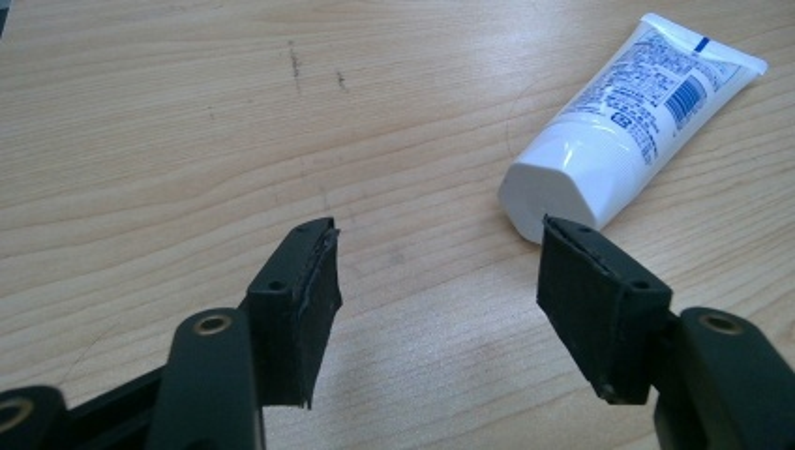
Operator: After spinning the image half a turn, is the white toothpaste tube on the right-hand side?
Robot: no
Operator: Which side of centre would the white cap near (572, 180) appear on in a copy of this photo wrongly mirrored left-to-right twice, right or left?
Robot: right
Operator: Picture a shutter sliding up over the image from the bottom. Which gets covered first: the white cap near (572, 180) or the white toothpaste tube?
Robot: the white cap
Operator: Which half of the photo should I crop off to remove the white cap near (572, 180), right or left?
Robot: right
